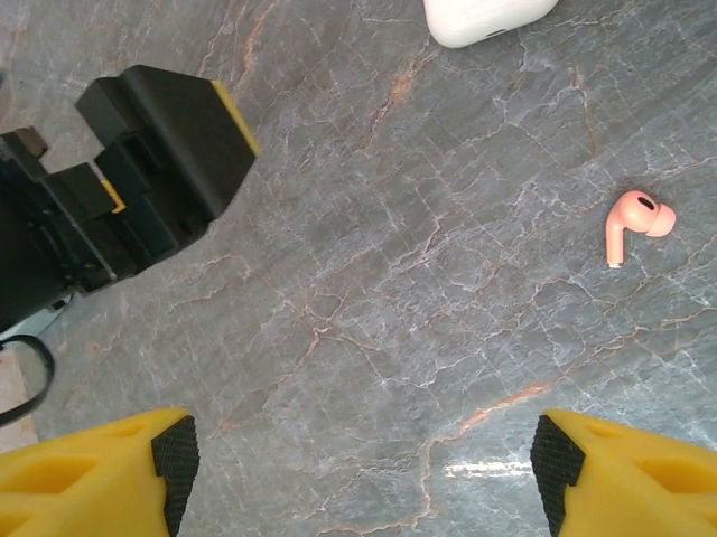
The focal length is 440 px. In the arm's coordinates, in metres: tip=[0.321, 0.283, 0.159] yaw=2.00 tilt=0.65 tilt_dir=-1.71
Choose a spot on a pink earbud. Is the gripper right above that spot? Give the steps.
Pink earbud: pixel (635, 212)
Going straight down, the gripper lands at: (521, 307)
Offset right in the image ≈ 0.045 m
Offset up in the image ≈ 0.045 m
Image right, in the arm's axes = (cos(yaw), sin(yaw)) = (cos(2.00), sin(2.00)) = (-0.416, 0.909)
Image up, in the arm's axes = (-sin(yaw), cos(yaw)) = (-0.909, -0.416)
Move = offset right × image right + offset up × image up = 0.045 × (-0.416, 0.909) + 0.045 × (-0.909, -0.416) = (-0.060, 0.022) m
Goal = tip + move = (0.321, 0.283) + (-0.060, 0.022) = (0.261, 0.305) m
Length of the move = √((-0.060)² + 0.022²) = 0.064 m
Lined up (within 0.02 m)? 0.064 ≥ 0.02, so no
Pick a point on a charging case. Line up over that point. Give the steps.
Charging case: pixel (459, 22)
Going straight down, the gripper lands at: (521, 307)
Offset right in the image ≈ -0.027 m
Offset up in the image ≈ 0.129 m
Image right, in the arm's axes = (cos(yaw), sin(yaw)) = (cos(2.00), sin(2.00)) = (-0.416, 0.909)
Image up, in the arm's axes = (-sin(yaw), cos(yaw)) = (-0.909, -0.416)
Move = offset right × image right + offset up × image up = -0.027 × (-0.416, 0.909) + 0.129 × (-0.909, -0.416) = (-0.106, -0.078) m
Goal = tip + move = (0.321, 0.283) + (-0.106, -0.078) = (0.215, 0.205) m
Length of the move = √((-0.106)² + (-0.078)²) = 0.132 m
Lined up before moving (within 0.02 m)? 0.132 ≥ 0.02, so no
